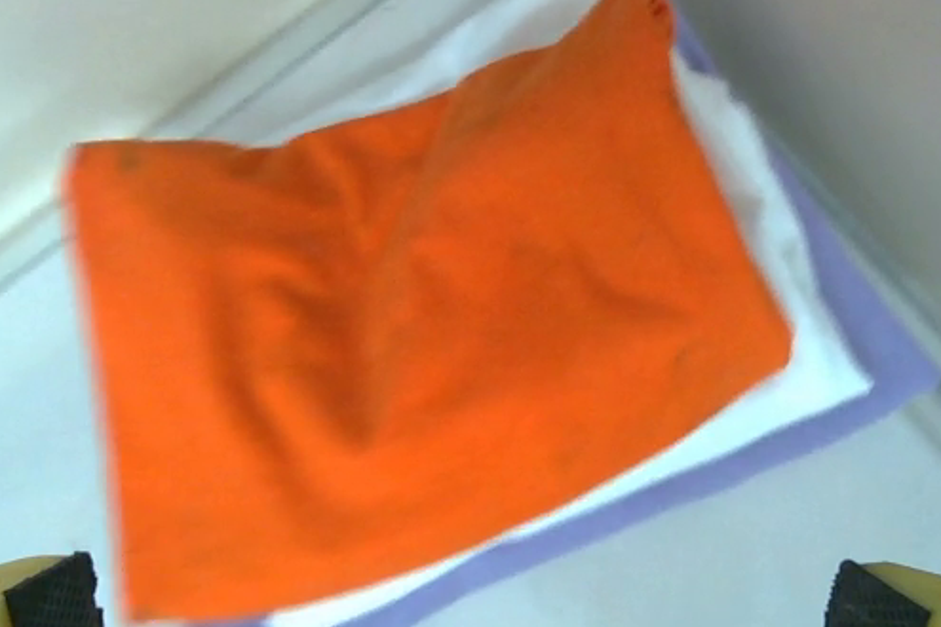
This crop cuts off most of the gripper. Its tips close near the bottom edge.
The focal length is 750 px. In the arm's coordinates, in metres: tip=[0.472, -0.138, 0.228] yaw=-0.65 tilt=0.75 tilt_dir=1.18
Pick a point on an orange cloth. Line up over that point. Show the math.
Orange cloth: pixel (390, 331)
Where the gripper would land: (585, 546)
Offset right in the picture ~ -0.057 m
Offset up in the picture ~ 0.071 m
Picture right, in the arm's axes = (cos(yaw), sin(yaw)) = (cos(-0.65), sin(-0.65)) = (0.796, -0.605)
Picture up, in the arm's axes = (-sin(yaw), cos(yaw)) = (0.605, 0.796)
Move = offset right * picture right + offset up * picture up = -0.057 * (0.796, -0.605) + 0.071 * (0.605, 0.796) = (-0.002, 0.091) m
Goal = tip + move = (0.472, -0.138) + (-0.002, 0.091) = (0.470, -0.047) m
Distance to move = sqrt((-0.002)**2 + 0.091**2) = 0.091 m
Lined up before the move (within 0.02 m)? 0.091 >= 0.02, so no
